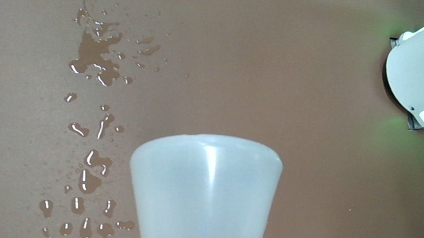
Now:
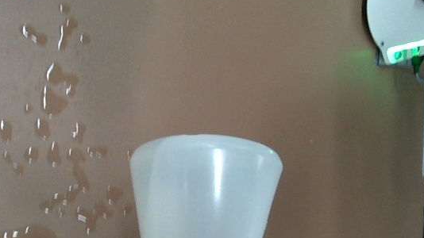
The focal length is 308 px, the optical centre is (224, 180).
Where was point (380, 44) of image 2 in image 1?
[410, 108]
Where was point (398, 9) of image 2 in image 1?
[420, 76]
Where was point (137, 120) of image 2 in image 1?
hidden
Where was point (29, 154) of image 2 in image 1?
[65, 229]
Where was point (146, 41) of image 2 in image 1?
[173, 127]
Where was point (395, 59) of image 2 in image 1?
out of view
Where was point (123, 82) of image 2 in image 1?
hidden
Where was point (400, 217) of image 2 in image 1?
out of view
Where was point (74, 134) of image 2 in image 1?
[105, 210]
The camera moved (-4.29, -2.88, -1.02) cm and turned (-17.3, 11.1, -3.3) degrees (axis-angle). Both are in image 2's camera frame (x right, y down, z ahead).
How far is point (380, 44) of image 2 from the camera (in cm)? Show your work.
In image 1: (410, 108)
Lens distortion: small
Without the rotation = (410, 108) rotated by (17.3, -11.1, 3.3) degrees = (358, 22)
Parallax in x = 358 - 380 = -22 px
Pixels from centre = 358 - 224 = 134 px
Depth = (focal length * move right - pixels from centre * move ahead) / parallax = (308 * (-4.29) - 134 * (-1.02)) / (-22) = (-1321.32 - (-136.68)) / (-22) = -1184.64 / (-22) = 53.8 cm
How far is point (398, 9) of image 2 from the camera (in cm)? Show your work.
In image 1: (420, 76)
Lens distortion: small
Without the rotation = (420, 76) rotated by (17.3, -11.1, 3.3) degrees = (375, -13)
Parallax in x = 375 - 398 = -23 px
Pixels from centre = 375 - 224 = 151 px
Depth = (focal length * move right - pixels from centre * move ahead) / parallax = (308 * (-4.29) - 151 * (-1.02)) / (-23) = (-1321.32 - (-154.02)) / (-23) = -1167.3 / (-23) = 50.8 cm
